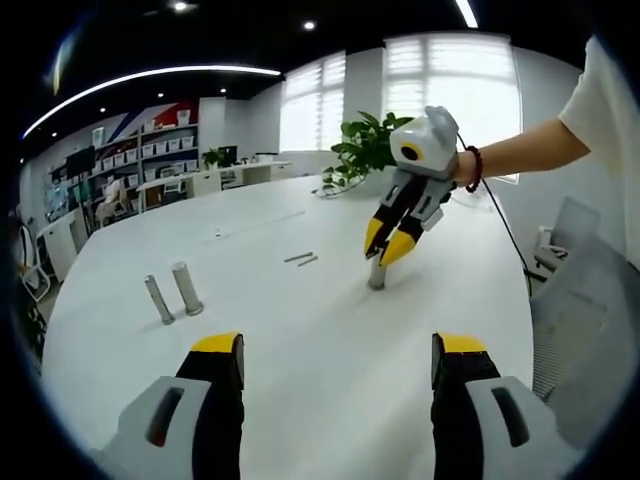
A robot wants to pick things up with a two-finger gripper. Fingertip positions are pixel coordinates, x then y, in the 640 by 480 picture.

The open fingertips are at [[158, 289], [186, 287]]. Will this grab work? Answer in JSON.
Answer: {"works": false, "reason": "finger_hits_object"}

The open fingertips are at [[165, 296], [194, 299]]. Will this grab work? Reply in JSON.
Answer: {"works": false, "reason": "slips"}

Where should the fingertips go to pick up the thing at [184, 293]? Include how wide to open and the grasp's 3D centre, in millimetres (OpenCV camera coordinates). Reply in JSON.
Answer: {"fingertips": [[171, 293], [200, 282]], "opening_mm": 41, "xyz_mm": [-175, 52, 201]}

